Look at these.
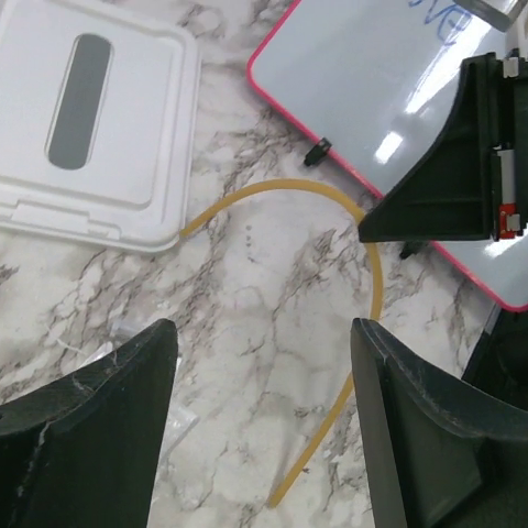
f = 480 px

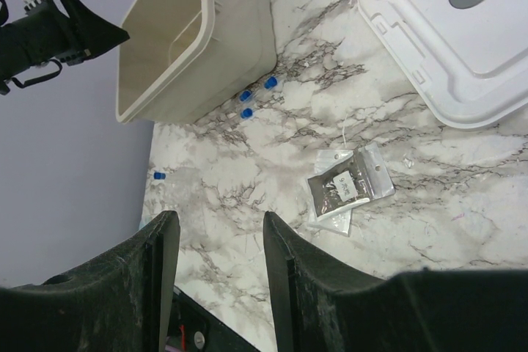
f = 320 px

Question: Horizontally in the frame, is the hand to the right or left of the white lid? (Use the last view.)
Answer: Left.

